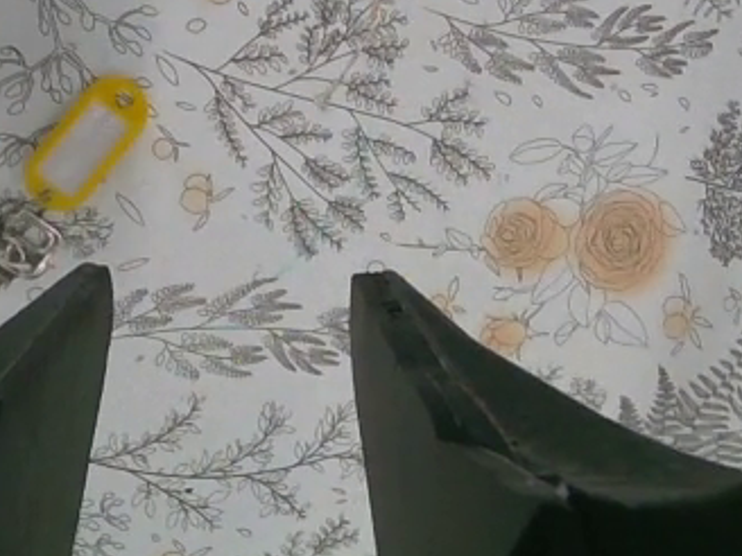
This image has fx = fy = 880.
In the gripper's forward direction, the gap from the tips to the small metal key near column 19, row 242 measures 0.085 m.
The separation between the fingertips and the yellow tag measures 0.142 m.
